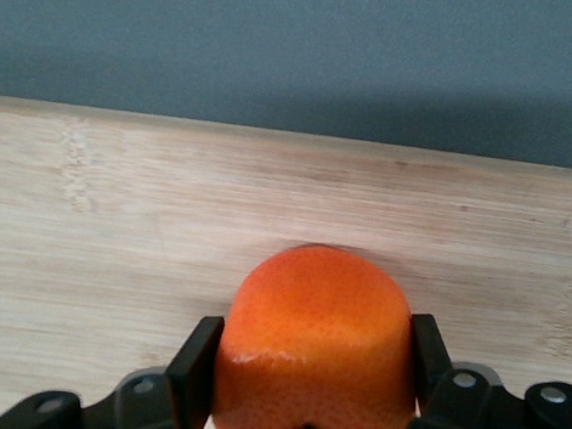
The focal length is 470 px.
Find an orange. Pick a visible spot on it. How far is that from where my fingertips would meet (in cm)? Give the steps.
Where the fingertips would meet: at (319, 357), depth ~ 16.4 cm
Orange: at (313, 359), depth ~ 12.5 cm
Ahead = object depth - fingertip depth = 12.5 - 16.4 = -3.9 cm
Right of the fingertips ~ 0.1 cm
Down from the fingertips ~ -1.5 cm
Total distance = sqrt(ahead**2 + right**2 + down**2) = sqrt((-3.9)**2 + 0.1**2 + (-1.5)**2) = 4.2 cm
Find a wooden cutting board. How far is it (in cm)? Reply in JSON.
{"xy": [111, 227], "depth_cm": 17.1}
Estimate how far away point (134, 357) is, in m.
0.192
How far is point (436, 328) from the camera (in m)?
0.144
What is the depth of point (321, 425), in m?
0.124
